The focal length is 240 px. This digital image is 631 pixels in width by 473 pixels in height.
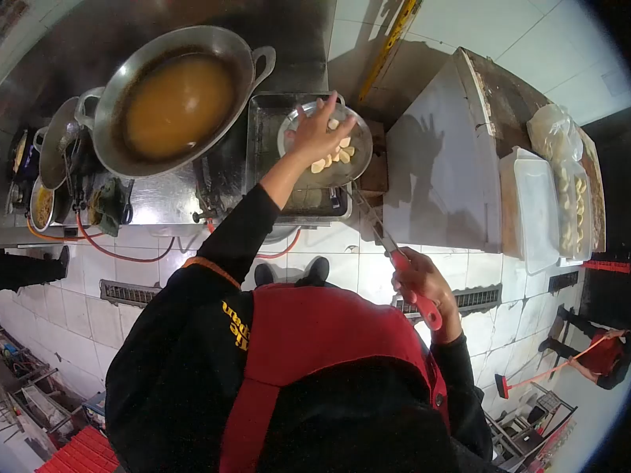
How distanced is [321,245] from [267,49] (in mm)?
1040

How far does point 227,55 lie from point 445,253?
154.9 cm

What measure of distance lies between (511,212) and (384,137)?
88.9cm

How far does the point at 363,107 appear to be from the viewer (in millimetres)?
1158

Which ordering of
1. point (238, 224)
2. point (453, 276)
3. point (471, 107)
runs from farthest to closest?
1. point (453, 276)
2. point (471, 107)
3. point (238, 224)

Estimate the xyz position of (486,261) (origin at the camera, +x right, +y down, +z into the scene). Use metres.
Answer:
(1.268, 0.179, 1.459)

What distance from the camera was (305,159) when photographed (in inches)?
13.85

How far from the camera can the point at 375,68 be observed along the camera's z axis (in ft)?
2.514

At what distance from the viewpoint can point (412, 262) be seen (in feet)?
1.286

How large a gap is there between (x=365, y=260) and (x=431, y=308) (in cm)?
106.5

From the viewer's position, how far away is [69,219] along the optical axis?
2.001ft

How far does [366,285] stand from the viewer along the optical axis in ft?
4.548

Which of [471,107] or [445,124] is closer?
[471,107]

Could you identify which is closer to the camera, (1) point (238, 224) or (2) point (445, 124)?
(1) point (238, 224)

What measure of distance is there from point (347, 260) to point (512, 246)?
1.029 meters

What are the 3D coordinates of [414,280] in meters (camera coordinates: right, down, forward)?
(0.160, 0.070, 0.366)

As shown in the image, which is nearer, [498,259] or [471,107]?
[471,107]

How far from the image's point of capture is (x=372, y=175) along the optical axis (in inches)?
45.34

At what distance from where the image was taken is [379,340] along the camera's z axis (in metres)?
0.194

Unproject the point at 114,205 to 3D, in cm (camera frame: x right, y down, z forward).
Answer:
(-66.3, -10.7, 60.2)

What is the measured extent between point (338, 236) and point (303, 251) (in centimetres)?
21.4

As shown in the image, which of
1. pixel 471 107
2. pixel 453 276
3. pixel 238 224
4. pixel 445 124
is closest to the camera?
pixel 238 224

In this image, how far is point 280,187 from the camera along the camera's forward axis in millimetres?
352
